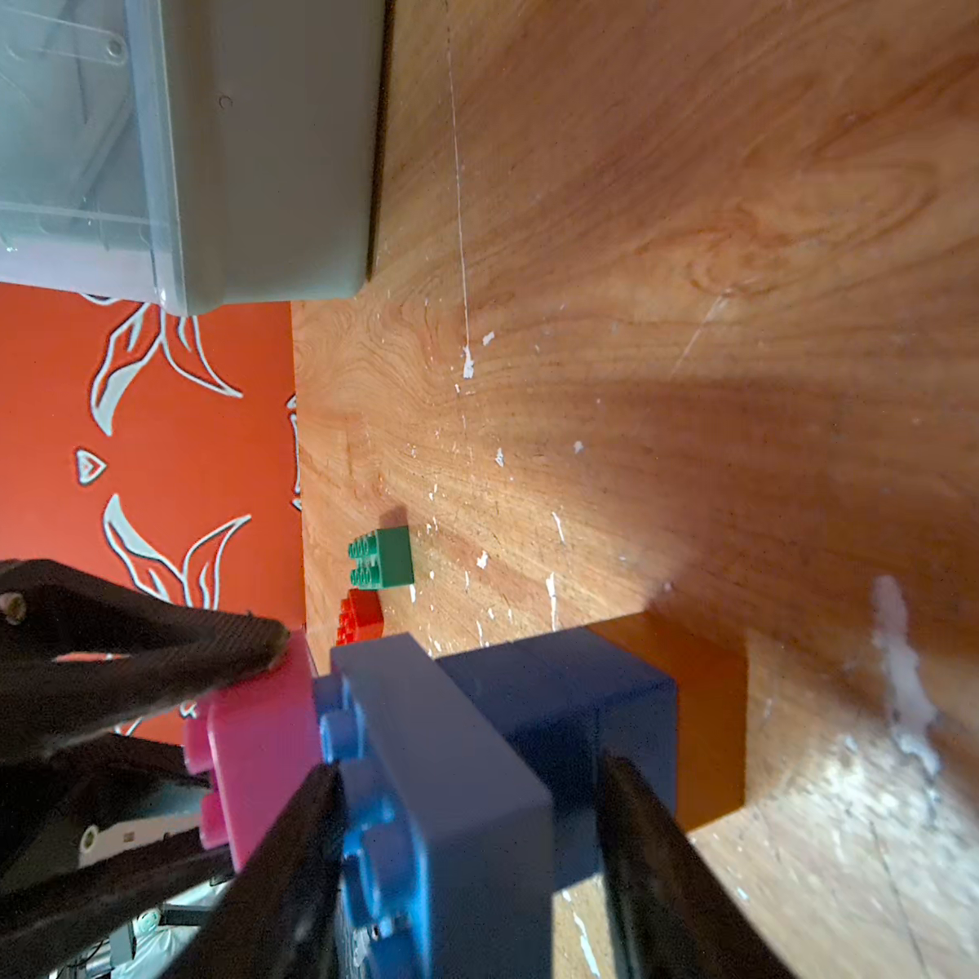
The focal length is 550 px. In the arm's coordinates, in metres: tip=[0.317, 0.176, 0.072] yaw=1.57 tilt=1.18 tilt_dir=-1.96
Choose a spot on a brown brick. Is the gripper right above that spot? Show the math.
Brown brick: at (709, 721)
Spot straight below the gripper: (665, 733)
Gap right in the image ≈ 0.005 m
Gap up in the image ≈ 0.003 m
Image right, in the arm's axes = (cos(yaw), sin(yaw)) = (cos(1.57), sin(1.57)) = (0.001, 1.000)
Image up, in the arm's axes = (-sin(yaw), cos(yaw)) = (-1.000, 0.001)
Move = gap right × image right + gap up × image up = 0.005 × (0.001, 1.000) + 0.003 × (-1.000, 0.001) = (-0.003, 0.005) m
Target = tip + move = (0.317, 0.176) + (-0.003, 0.005) = (0.314, 0.181) m
Distance to move = √((-0.003)² + 0.005²) = 0.006 m
Lined up (within 0.02 m)? 0.006 < 0.02, so yes
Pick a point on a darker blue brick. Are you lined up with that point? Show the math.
Darker blue brick: at (559, 704)
Spot straight below the gripper: (665, 733)
Gap right in the image ≈ 0.002 m
Gap up in the image ≈ 0.012 m
Image right, in the arm's axes = (cos(yaw), sin(yaw)) = (cos(1.57), sin(1.57)) = (0.001, 1.000)
Image up, in the arm's axes = (-sin(yaw), cos(yaw)) = (-1.000, 0.001)
Move = gap right × image right + gap up × image up = 0.002 × (0.001, 1.000) + 0.012 × (-1.000, 0.001) = (-0.012, 0.002) m
Target = tip + move = (0.317, 0.176) + (-0.012, 0.002) = (0.305, 0.178) m
Distance to move = √((-0.012)² + 0.002²) = 0.012 m
Lined up (within 0.02 m)? 0.012 < 0.02, so yes
